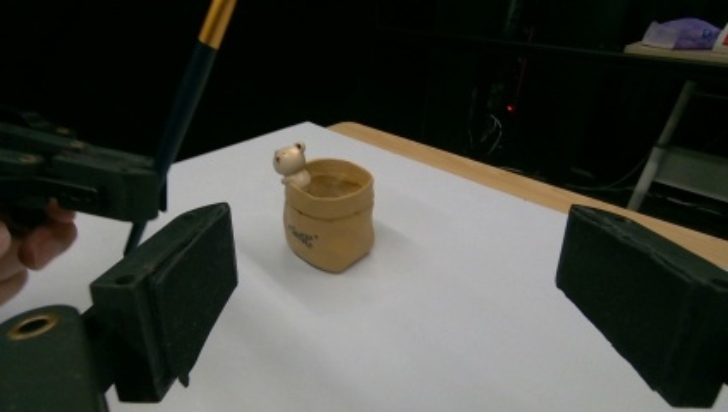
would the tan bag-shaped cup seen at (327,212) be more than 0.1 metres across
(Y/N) N
